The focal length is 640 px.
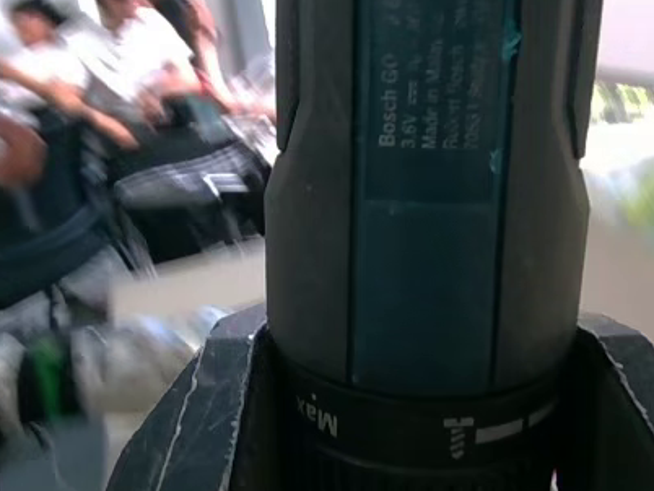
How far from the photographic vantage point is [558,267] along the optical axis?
0.067 metres

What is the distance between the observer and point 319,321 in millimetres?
69

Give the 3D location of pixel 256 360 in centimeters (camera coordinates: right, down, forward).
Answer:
(-0.8, 1.3, 7.3)

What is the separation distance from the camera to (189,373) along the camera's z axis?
7.2 cm

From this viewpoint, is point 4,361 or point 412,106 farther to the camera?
point 4,361

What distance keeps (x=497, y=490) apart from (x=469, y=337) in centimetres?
2.2

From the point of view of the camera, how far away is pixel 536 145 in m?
0.061

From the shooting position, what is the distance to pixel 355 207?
0.209 feet

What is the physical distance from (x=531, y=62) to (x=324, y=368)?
3.8 cm

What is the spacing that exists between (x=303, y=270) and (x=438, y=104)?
0.88 inches

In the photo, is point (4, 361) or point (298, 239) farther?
point (4, 361)

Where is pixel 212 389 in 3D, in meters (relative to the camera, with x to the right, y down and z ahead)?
(-0.012, 0.015, 0.068)

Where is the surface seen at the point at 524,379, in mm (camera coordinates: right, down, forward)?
(22, 15, 69)

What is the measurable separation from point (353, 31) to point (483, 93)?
0.014 metres

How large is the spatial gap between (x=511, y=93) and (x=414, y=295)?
0.022 metres

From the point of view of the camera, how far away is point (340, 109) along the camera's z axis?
6.2 cm

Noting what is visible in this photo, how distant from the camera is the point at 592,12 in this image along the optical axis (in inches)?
2.43

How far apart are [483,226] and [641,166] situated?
73.9 centimetres

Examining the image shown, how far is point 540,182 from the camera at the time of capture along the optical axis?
0.062m

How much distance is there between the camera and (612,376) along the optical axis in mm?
68

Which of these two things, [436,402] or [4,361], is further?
[4,361]
